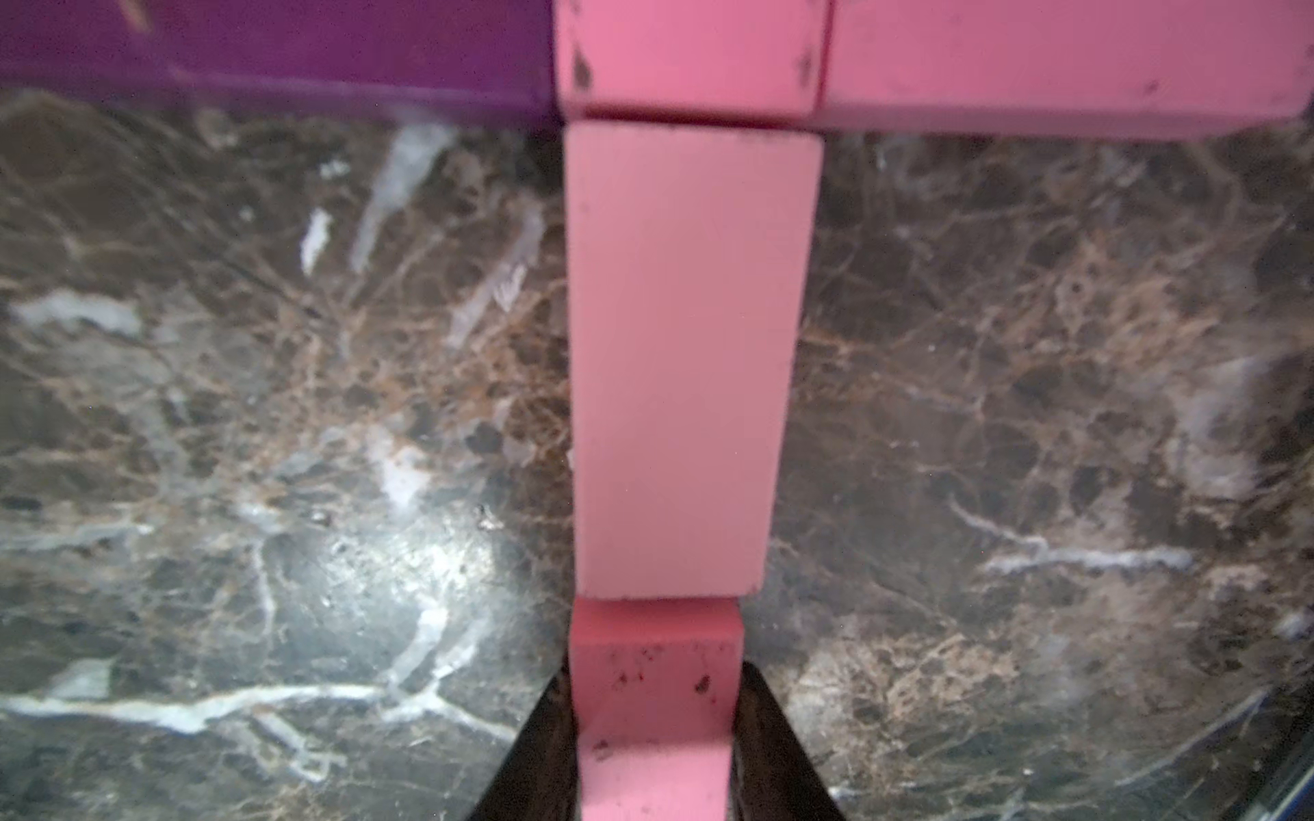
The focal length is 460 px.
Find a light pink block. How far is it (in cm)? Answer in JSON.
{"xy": [695, 58], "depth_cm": 4.9}
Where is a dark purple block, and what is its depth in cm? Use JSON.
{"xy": [394, 58], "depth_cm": 4.8}
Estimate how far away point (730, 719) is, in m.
0.08
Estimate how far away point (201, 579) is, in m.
0.08
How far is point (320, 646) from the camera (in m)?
0.09
